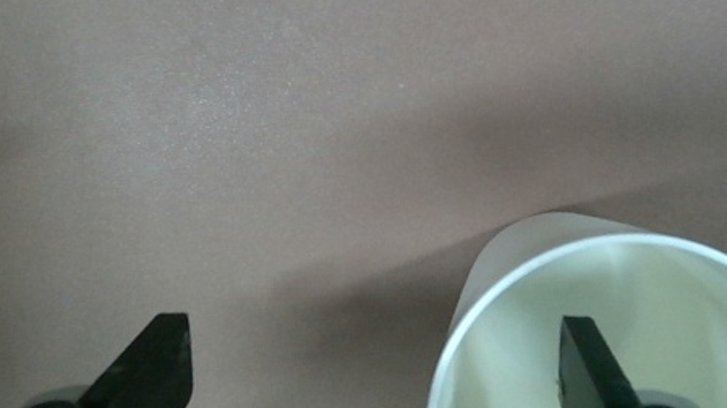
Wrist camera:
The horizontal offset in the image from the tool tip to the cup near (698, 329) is 9.2 cm right.
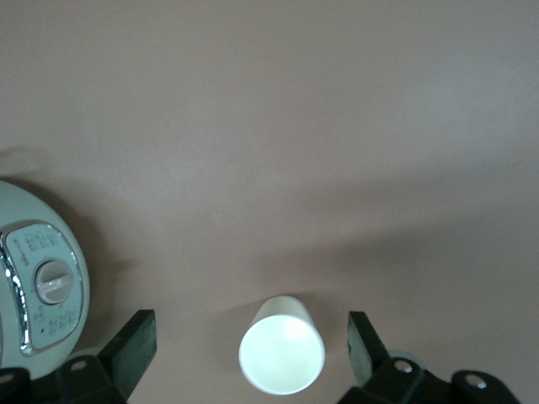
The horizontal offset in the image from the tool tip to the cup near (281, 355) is 1.9 cm right.
